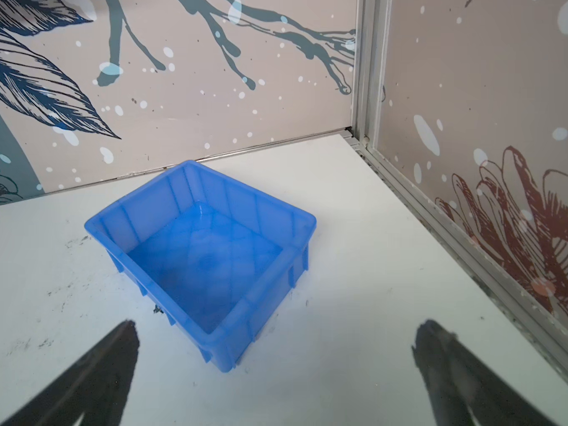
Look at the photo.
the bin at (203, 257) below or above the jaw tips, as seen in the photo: above
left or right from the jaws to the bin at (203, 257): left
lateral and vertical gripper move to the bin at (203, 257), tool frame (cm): 8 to the left / 13 down
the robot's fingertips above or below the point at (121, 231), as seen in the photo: below
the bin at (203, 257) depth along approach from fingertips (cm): 17
